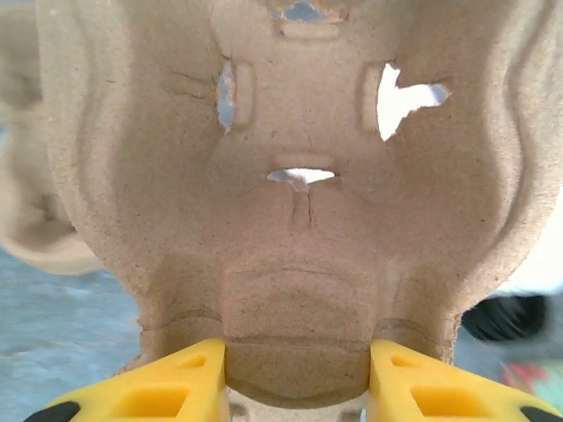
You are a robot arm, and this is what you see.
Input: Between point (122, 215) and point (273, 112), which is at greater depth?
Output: point (273, 112)
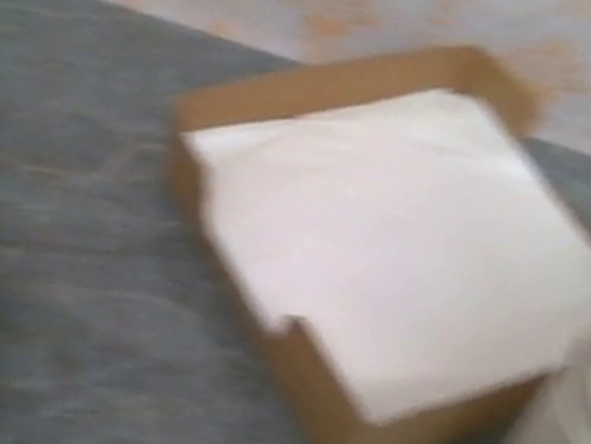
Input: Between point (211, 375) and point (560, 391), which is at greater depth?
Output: point (211, 375)
